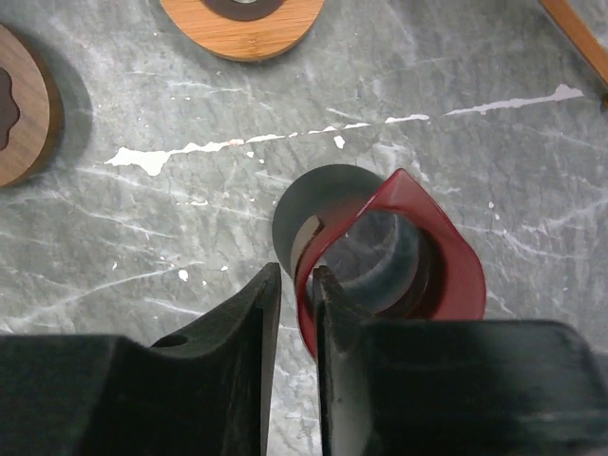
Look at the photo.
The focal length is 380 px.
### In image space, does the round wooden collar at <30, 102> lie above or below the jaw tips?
above

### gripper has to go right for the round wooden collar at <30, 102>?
no

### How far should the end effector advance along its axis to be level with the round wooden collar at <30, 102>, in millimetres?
101 mm

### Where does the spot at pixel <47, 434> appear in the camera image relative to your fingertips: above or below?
below

